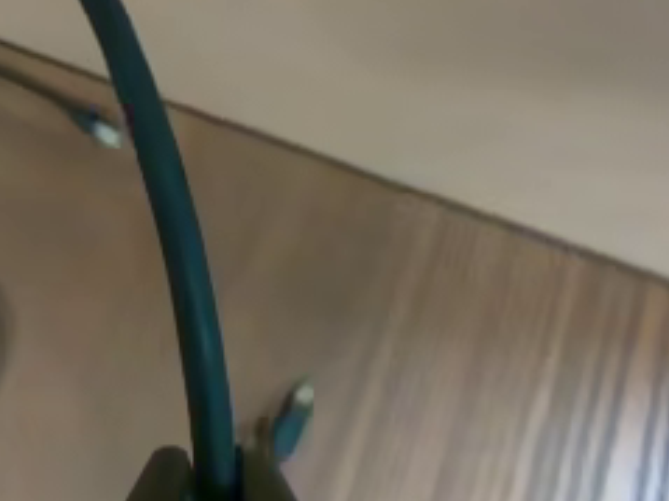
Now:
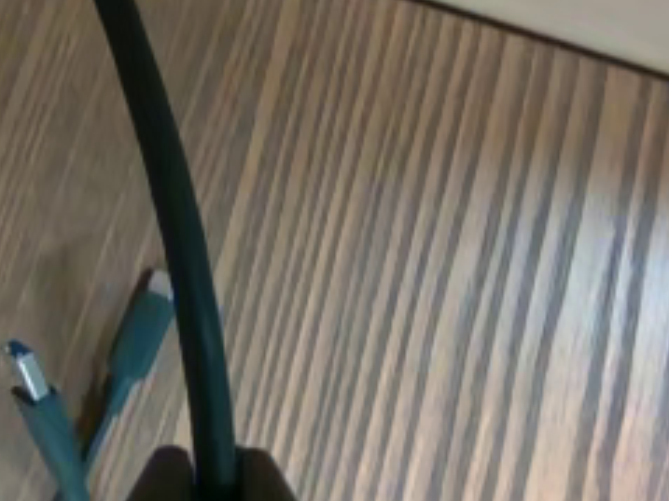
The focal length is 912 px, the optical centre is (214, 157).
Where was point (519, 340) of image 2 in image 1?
[582, 465]
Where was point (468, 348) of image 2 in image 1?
[544, 467]
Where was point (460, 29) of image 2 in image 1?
[542, 247]
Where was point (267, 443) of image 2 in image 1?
out of view
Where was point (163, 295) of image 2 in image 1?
[335, 402]
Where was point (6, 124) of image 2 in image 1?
[245, 283]
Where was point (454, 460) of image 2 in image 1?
out of view
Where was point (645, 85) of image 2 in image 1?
out of view
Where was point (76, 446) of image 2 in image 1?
hidden
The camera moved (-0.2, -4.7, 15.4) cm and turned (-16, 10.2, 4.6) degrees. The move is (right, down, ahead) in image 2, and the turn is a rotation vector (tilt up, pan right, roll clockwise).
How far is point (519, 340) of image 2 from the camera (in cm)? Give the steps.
In image 1: (582, 465)
Lens distortion: small
Corrected for the turn = (582, 465) rotated by (16, -10.2, -4.6) degrees = (402, 169)
Parallax in y = 169 - 340 = -171 px
Pixels from centre = 169 - 157 = 12 px
Depth = (focal length * move down - pixels from centre * move ahead) / parallax = (912 * (-4.7) - 12 * 15.4) / (-171) = (-4286.4 - 184.8) / (-171) = -4471.2 / (-171) = 26.1 cm
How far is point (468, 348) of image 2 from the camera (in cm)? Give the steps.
In image 1: (544, 467)
Lens distortion: small
Corrected for the turn = (544, 467) rotated by (16, -10.2, -4.6) degrees = (370, 175)
Parallax in y = 175 - 348 = -173 px
Pixels from centre = 175 - 157 = 18 px
Depth = (focal length * move down - pixels from centre * move ahead) / parallax = (912 * (-4.7) - 18 * 15.4) / (-173) = (-4286.4 - 277.2) / (-173) = -4563.6 / (-173) = 26.4 cm
